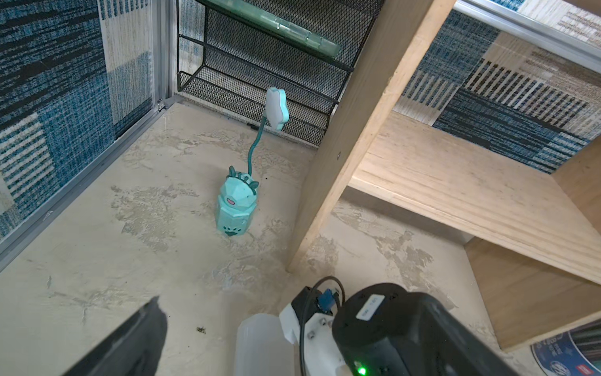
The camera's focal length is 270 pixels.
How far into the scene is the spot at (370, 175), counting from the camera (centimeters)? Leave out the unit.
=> 29.0
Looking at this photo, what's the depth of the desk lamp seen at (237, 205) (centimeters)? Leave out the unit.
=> 39.7
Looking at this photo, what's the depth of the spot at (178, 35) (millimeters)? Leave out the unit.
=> 540
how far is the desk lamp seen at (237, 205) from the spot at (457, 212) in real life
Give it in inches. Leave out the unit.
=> 11.2
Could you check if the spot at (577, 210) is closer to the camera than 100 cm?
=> yes
